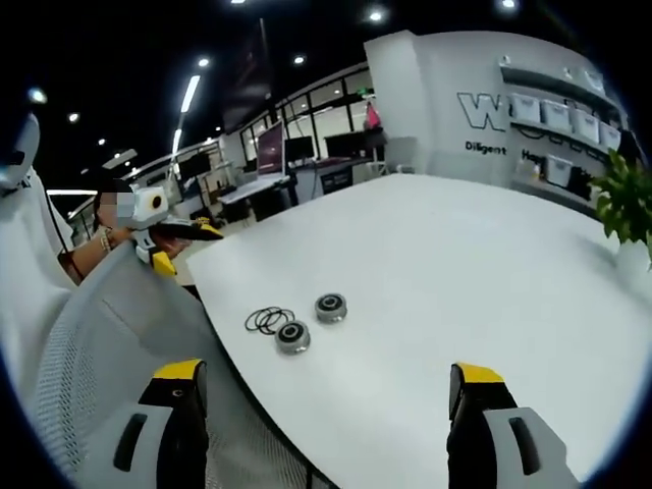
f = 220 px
Input: Compute the depth of the surface at (445, 354) in camera coordinates.
Output: Approximately 194 millimetres
Input: Tell me the distance between the surface at (150, 206) and the surface at (159, 238).
Output: Approximately 59 millimetres
Input: For the surface at (236, 316) and the surface at (178, 108), which is farther from the camera?
Output: The surface at (178, 108)
Input: Checking: how far is the surface at (359, 279) from my camera right now?
Output: Approximately 340 millimetres
Input: Camera distance of the surface at (159, 238)?
Output: Approximately 279 millimetres
